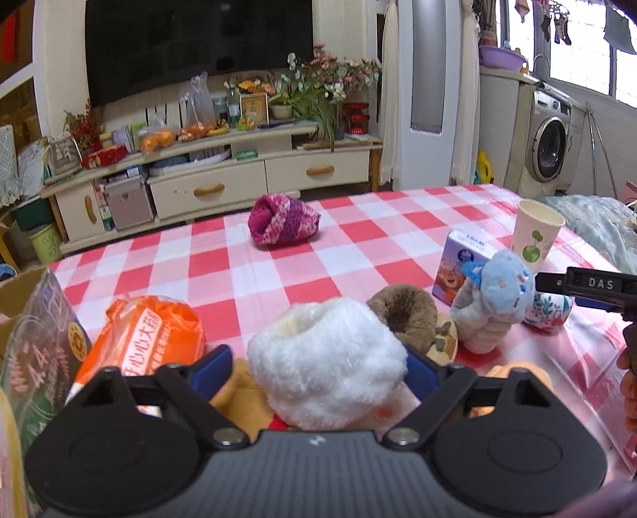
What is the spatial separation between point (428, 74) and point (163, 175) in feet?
4.326

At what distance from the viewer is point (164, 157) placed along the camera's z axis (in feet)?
3.619

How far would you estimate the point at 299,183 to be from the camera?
136.5 centimetres

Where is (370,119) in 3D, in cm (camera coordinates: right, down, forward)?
(29.7, -89.4, 148.8)

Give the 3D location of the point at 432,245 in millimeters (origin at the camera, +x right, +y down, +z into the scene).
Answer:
(154, -44, 374)

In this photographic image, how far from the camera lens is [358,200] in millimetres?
489

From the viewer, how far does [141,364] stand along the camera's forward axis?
0.154 meters

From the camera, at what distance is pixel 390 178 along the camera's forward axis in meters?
1.474

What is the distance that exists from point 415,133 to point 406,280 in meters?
1.266

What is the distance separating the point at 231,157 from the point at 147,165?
402 mm

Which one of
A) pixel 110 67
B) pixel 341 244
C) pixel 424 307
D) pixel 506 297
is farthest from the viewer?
pixel 110 67

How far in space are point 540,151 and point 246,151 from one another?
5.763ft

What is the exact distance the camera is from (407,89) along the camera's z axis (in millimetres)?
1173

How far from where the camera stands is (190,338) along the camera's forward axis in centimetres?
19.3

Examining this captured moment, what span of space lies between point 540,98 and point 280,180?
1637mm

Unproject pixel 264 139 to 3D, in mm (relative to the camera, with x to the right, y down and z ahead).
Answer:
(-243, -640, 1249)

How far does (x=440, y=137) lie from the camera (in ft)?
4.185

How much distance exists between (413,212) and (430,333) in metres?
0.301

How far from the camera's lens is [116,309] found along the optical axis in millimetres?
203

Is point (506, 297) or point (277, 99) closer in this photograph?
point (506, 297)

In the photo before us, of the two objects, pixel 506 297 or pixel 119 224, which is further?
pixel 119 224

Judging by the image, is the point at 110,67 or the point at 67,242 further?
the point at 67,242

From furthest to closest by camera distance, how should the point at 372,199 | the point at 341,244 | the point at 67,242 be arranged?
1. the point at 67,242
2. the point at 372,199
3. the point at 341,244
